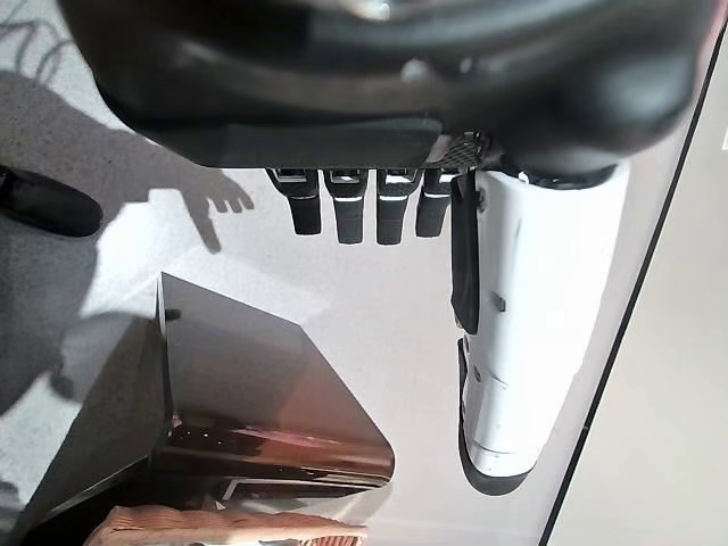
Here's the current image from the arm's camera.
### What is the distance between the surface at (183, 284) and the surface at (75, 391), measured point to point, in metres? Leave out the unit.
0.235

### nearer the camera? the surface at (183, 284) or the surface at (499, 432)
surface at (499, 432)

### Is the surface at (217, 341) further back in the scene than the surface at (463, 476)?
nope

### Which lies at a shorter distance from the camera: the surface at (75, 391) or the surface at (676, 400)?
surface at (75, 391)

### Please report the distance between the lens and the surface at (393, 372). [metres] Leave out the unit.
0.967

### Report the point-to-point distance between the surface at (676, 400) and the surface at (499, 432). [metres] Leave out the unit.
1.959

